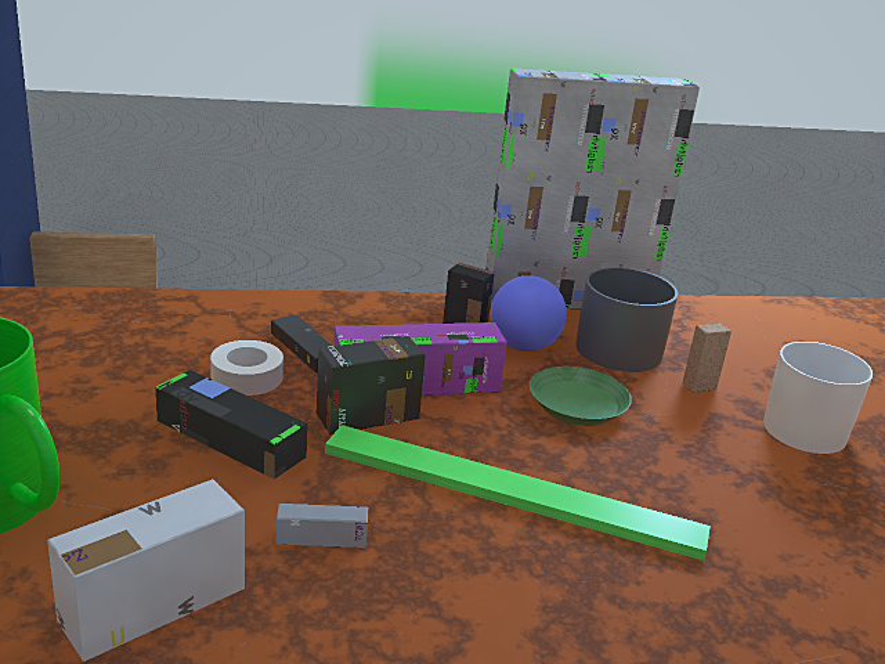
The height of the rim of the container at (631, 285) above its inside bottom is 56 millimeters.
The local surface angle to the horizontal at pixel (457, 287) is 90°.
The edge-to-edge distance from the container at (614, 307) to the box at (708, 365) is 31 millimeters.
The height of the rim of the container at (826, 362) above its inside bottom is 59 millimeters.
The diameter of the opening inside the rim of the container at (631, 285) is 76 millimeters.
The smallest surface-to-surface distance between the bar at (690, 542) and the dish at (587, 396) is 85 millimeters.
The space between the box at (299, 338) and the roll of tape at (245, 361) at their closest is 23 millimeters.
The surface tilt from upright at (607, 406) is 89°.
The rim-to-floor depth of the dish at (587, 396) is 10 millimeters.
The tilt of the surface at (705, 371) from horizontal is 90°.
